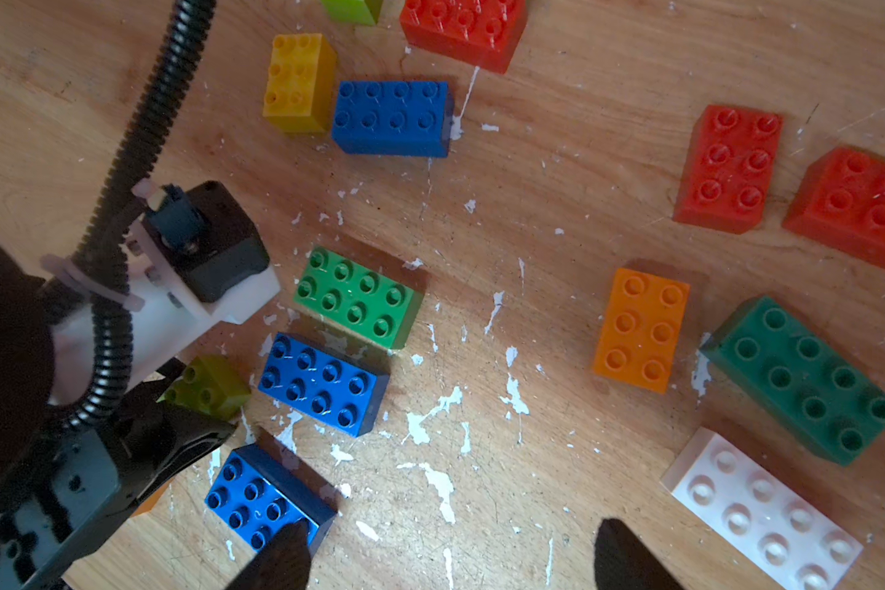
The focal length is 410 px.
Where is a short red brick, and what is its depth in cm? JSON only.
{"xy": [729, 170], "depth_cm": 19.0}
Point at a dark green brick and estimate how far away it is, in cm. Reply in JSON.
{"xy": [801, 381], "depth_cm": 17.2}
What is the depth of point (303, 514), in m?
0.215
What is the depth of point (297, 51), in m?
0.246
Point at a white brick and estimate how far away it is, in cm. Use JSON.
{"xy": [762, 517], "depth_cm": 17.0}
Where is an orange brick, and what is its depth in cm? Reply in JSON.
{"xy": [643, 328], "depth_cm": 18.8}
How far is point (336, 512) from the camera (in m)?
0.230
